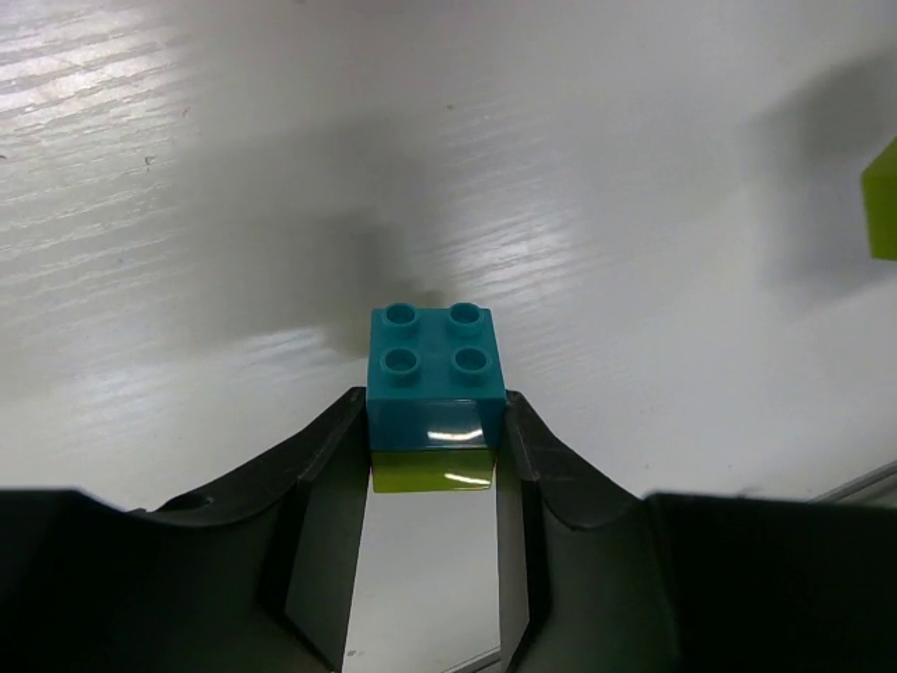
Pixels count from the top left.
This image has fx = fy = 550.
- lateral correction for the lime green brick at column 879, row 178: right
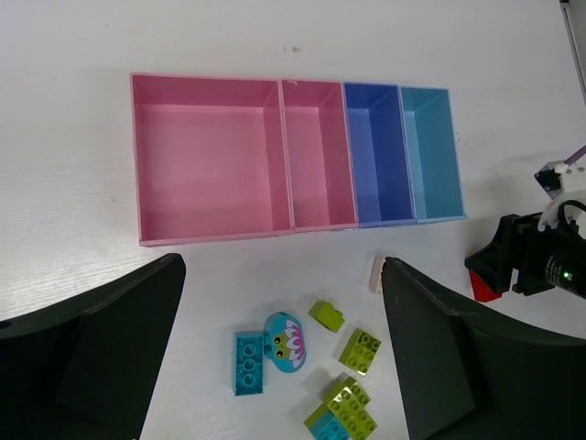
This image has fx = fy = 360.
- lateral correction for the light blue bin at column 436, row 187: right
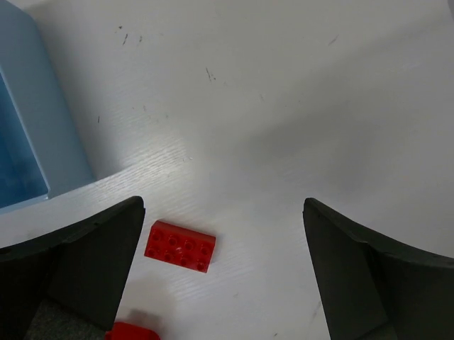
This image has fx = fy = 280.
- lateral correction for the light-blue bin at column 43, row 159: left
